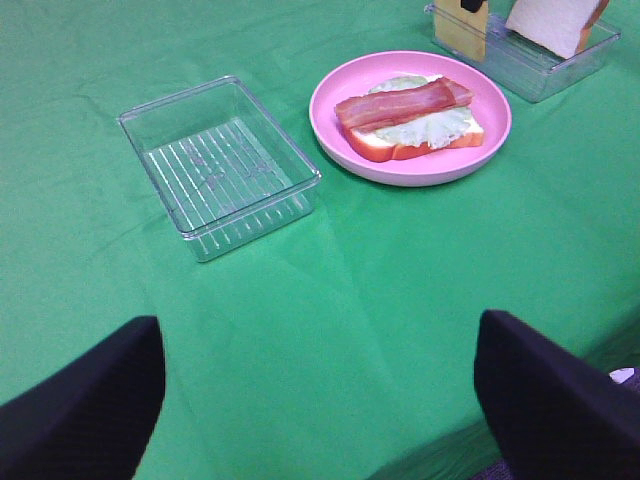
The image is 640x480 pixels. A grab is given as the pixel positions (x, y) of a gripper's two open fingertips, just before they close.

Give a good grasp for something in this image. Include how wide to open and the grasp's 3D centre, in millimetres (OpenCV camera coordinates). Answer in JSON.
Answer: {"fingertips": [[251, 148], [288, 128]], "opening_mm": 48, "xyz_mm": [-50, -84, 519]}

